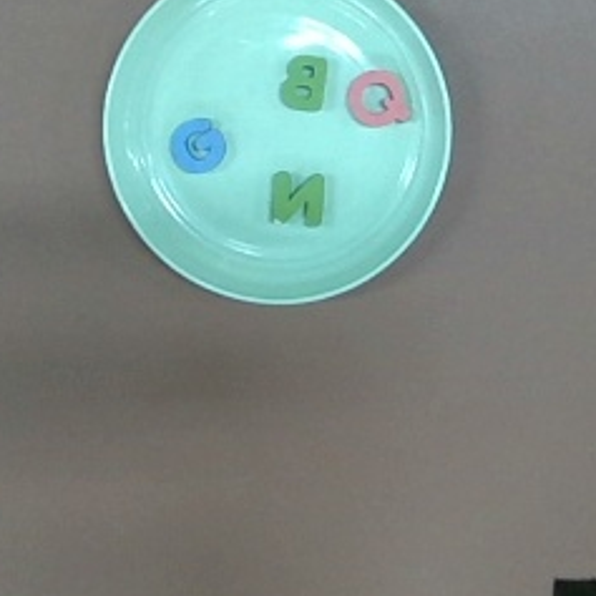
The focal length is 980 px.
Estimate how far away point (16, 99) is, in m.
0.578
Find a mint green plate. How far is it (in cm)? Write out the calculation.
Position in the image: (277, 129)
Opposite edges: (154, 6), (401, 253)
Size in pixels = √((401 - 154)² + (253 - 6)²) = 349 px
Real size ≈ 19.8 cm
Depth = focal length × real size / size in pixels = 980 × 19.8 / 349 = 55.6 cm
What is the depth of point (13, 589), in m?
0.641
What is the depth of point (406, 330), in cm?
59.9
